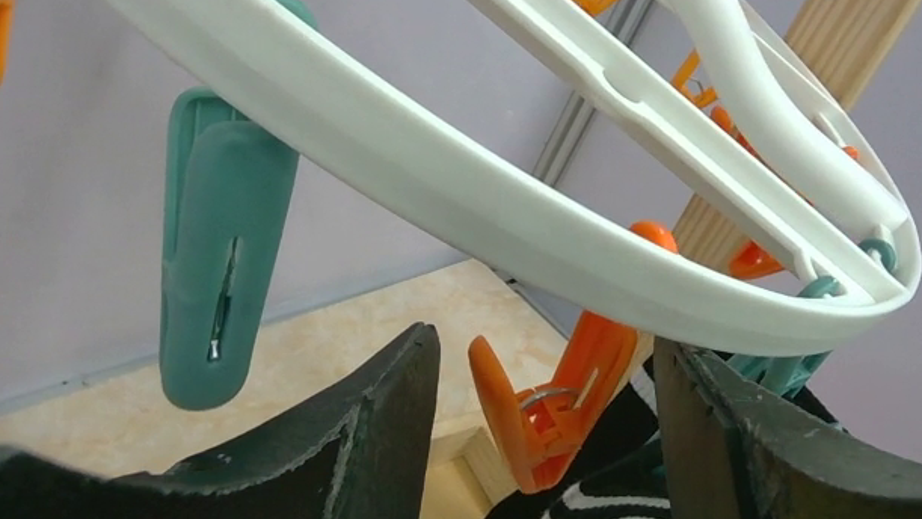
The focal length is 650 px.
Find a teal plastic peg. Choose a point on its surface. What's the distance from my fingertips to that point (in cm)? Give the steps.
Where the fingertips would meet: pixel (544, 340), depth ≈ 14.9 cm
Teal plastic peg: pixel (230, 163), depth ≈ 10.5 cm
Ahead = object depth - fingertip depth = 10.5 - 14.9 = -4.4 cm
Right of the fingertips ≈ -5.1 cm
Down from the fingertips ≈ -3.4 cm
Straight-line distance = √(ahead² + right² + down²) = √((-4.4)² + (-5.1)² + (-3.4)²) = 7.5 cm
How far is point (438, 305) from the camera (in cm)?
76.4
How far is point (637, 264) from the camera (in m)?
0.098
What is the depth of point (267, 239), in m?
0.118
